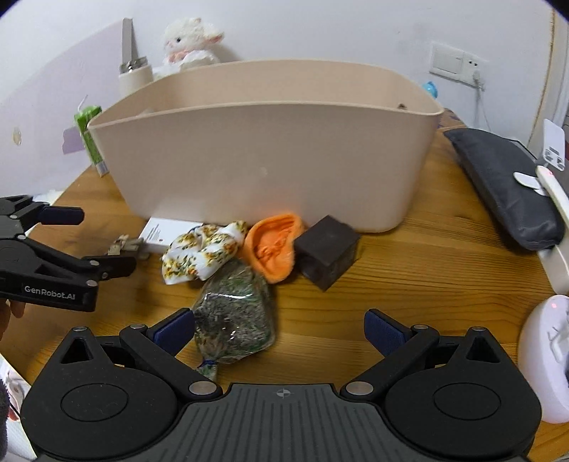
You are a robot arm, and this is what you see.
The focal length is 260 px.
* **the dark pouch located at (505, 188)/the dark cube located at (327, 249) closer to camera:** the dark cube
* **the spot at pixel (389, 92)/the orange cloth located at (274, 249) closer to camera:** the orange cloth located at (274, 249)
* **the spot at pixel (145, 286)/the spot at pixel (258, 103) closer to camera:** the spot at pixel (258, 103)
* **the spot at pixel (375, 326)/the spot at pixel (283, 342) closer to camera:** the spot at pixel (375, 326)
